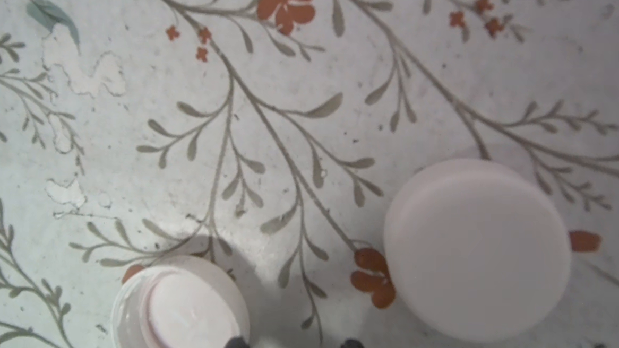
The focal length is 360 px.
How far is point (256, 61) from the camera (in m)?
0.098
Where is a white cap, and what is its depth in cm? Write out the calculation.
Pixel: (476, 246)
Endpoints: (425, 321), (524, 180)
Span in pixels = √((524 − 425)² + (321 − 180)²) = 172 px
Actual span ≈ 3.8 cm
Distance from the camera = focal length × actual span / span in pixels = 360 × 3.8 / 172 = 8.0 cm
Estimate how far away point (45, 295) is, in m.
0.124
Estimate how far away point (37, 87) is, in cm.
11.3
